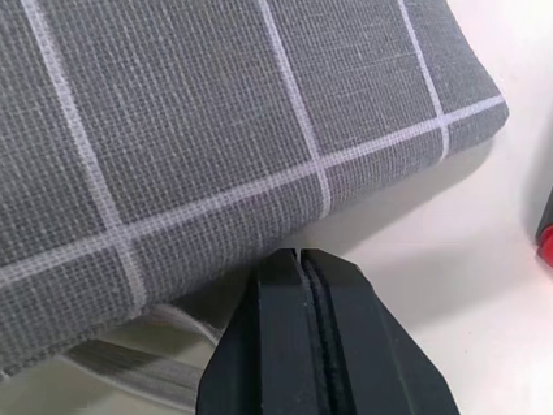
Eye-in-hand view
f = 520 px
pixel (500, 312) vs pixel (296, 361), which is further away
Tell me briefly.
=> That's pixel (500, 312).
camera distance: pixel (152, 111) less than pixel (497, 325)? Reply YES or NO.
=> YES
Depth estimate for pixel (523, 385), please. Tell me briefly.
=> It's 11.6 cm away.
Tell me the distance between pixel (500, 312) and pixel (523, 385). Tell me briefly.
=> About 1.7 cm.
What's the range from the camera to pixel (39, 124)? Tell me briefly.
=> Looks like 6.9 cm.
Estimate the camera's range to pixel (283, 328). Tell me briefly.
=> The camera is 6.7 cm from pixel (283, 328).
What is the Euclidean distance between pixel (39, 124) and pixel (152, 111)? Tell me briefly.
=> The distance is about 1.6 cm.
